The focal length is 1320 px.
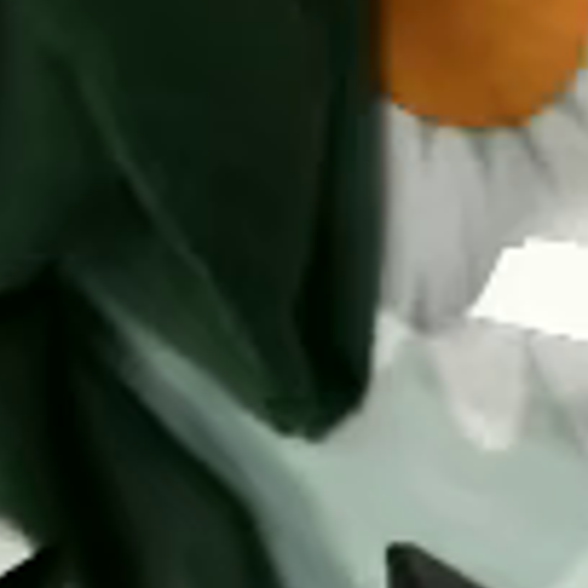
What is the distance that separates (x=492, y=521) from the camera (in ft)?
0.621

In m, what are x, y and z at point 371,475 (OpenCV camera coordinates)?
(0.012, 0.028, 0.204)

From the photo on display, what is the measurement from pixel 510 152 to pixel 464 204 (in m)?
0.011

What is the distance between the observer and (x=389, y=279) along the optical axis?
178mm

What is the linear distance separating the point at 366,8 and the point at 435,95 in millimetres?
13

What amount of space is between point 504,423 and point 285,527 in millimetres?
65

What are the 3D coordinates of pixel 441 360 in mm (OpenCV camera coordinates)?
(20, 9, 179)

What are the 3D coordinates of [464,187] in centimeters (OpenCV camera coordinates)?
(2.0, -1.3, 16.0)

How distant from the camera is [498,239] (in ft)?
0.526

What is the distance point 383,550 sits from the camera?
212 millimetres

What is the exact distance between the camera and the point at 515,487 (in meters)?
0.182

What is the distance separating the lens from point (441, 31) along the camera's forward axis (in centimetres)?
15.0

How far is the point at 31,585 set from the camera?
17.3 centimetres

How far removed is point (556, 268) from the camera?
0.157m

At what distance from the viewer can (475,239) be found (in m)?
0.163
